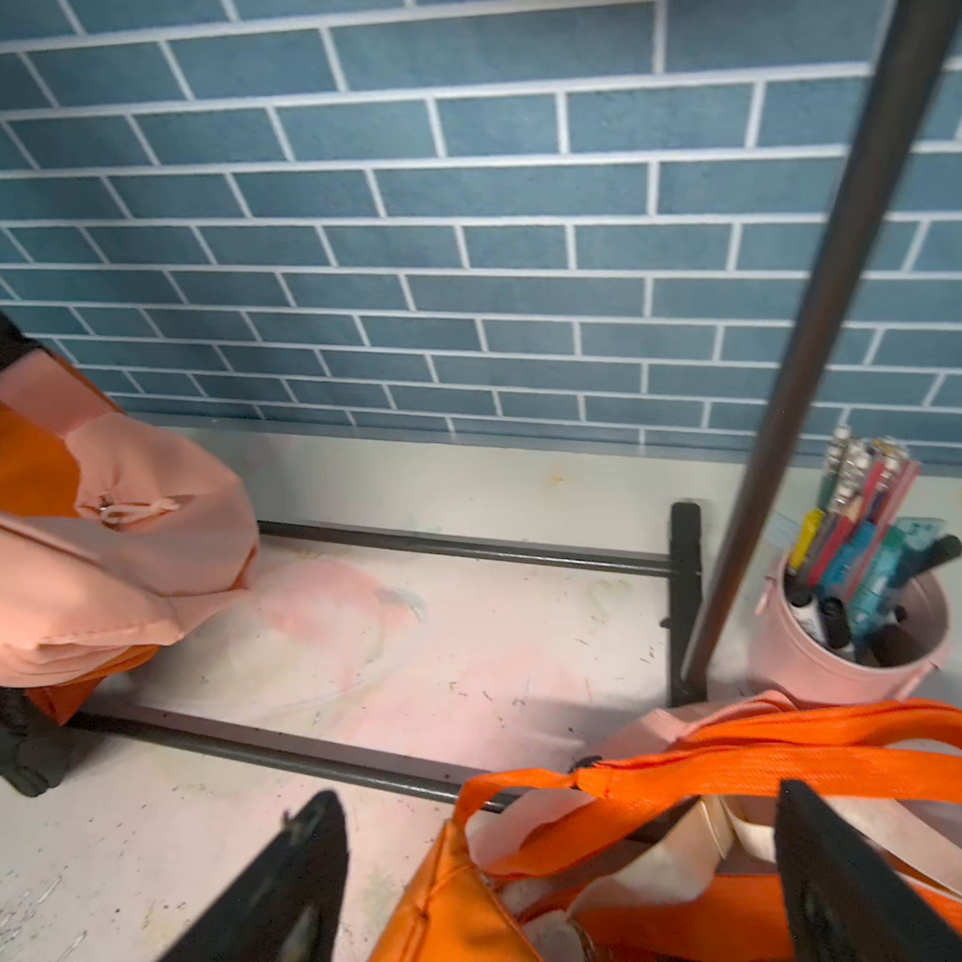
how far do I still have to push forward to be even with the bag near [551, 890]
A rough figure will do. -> Roughly 5 inches.
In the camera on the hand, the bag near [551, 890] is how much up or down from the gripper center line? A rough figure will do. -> Down by 9 inches.
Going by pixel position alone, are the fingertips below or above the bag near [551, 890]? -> Above.
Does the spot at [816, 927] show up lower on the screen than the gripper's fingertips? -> Yes.
